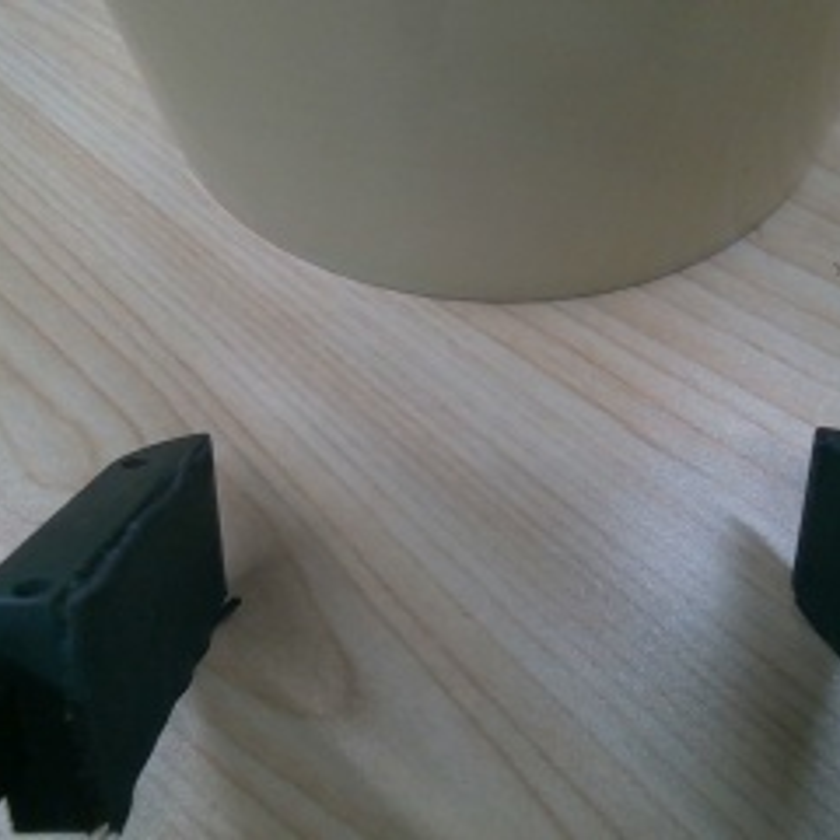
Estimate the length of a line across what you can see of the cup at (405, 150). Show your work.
True span ≈ 10.6 cm
Endpoints: (183, 150), (813, 150)
Apparent span = 813 - 183 = 630 px
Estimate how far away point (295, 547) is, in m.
0.107
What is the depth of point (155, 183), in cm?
14.0
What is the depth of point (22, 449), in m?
0.114
